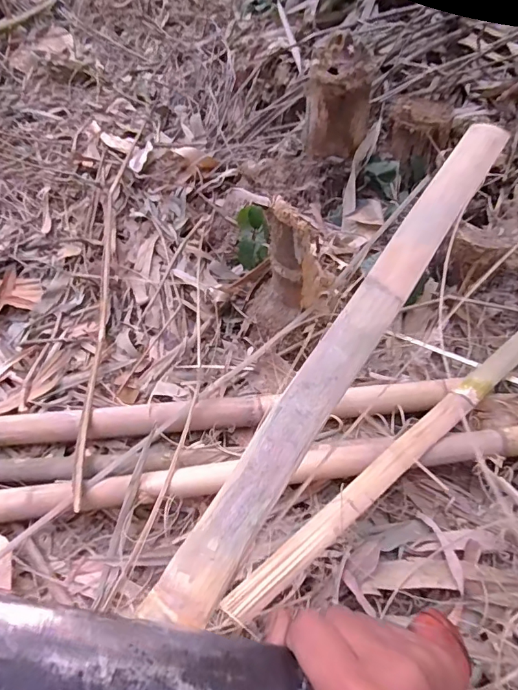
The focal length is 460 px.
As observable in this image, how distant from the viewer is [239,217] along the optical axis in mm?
971

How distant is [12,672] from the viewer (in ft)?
0.528

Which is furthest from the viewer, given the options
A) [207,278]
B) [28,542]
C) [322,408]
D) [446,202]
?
[207,278]

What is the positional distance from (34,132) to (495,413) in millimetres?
1452

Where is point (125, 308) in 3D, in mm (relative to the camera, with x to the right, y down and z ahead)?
(-280, -77, 970)

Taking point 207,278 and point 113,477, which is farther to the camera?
point 207,278

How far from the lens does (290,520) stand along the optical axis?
65.5 cm

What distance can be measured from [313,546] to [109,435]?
0.361 meters

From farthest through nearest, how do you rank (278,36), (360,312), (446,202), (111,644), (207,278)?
(278,36) > (207,278) > (446,202) > (360,312) > (111,644)

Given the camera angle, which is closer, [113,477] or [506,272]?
[113,477]

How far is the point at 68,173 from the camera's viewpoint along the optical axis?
1244 millimetres

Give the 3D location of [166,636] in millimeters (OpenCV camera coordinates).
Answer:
(-40, 127, 201)

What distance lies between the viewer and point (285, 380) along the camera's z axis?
79.2 cm

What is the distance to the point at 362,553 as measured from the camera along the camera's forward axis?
571mm

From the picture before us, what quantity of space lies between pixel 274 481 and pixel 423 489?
0.486 meters

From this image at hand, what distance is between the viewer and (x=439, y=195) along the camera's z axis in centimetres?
34.4

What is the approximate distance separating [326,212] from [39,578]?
31.81 inches

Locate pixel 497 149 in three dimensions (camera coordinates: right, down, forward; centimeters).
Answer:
(19.0, -15.6, 36.8)

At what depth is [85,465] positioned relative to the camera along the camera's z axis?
671 mm

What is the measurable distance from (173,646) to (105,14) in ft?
8.045

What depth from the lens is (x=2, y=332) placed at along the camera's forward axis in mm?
917

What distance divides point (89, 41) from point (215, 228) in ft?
4.500
